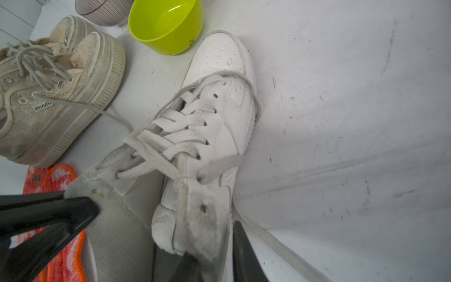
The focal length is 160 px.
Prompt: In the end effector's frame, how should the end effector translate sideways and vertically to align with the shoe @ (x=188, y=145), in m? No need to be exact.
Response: left: 0.02 meters; up: 0.04 meters

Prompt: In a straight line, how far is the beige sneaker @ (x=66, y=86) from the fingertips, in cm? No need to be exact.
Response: 30 centimeters

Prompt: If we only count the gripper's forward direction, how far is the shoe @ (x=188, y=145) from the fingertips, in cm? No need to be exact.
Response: 3 centimeters

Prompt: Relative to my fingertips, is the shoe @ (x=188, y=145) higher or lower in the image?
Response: higher

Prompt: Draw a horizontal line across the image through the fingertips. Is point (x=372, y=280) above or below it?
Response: below

